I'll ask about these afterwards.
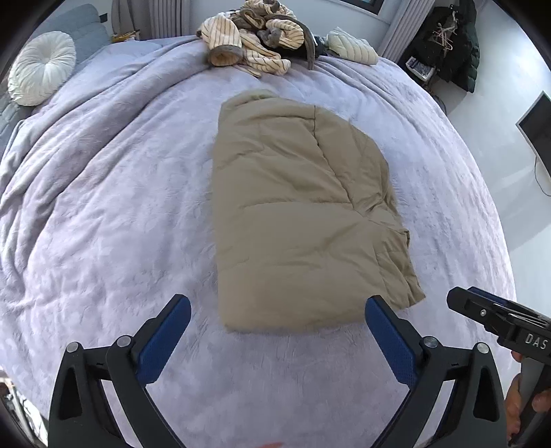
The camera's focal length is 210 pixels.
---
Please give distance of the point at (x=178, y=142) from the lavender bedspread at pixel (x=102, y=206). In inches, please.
Around 8.1 in.
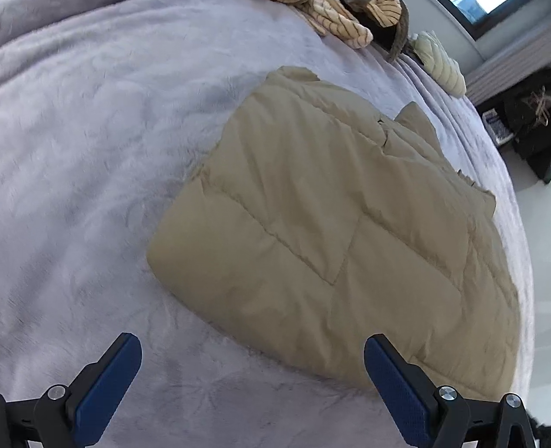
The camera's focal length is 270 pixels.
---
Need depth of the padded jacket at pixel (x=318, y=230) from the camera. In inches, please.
Around 6.5 in.
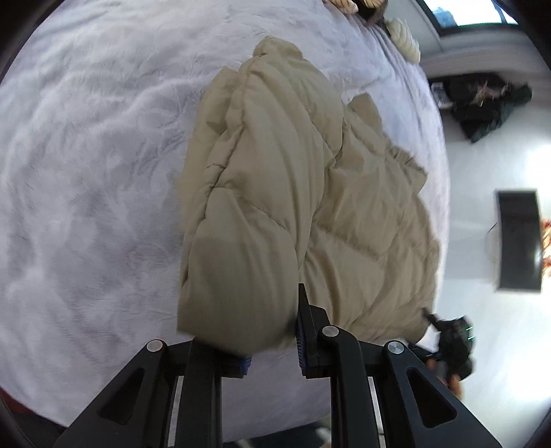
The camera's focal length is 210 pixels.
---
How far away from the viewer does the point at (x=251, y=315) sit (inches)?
Around 3.0 in.
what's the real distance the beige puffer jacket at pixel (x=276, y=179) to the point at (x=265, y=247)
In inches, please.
Around 1.3 in.
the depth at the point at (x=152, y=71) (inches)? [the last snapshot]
Around 5.7 in.
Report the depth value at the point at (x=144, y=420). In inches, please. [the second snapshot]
Around 4.4 in.
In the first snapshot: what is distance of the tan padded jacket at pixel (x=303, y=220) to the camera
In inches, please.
Around 8.7 in.
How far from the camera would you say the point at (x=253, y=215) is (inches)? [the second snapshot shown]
Around 6.3 in.
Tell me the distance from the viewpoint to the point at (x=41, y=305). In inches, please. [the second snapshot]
Around 4.5 in.
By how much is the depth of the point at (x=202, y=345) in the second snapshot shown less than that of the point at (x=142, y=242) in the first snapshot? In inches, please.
5.8 in.
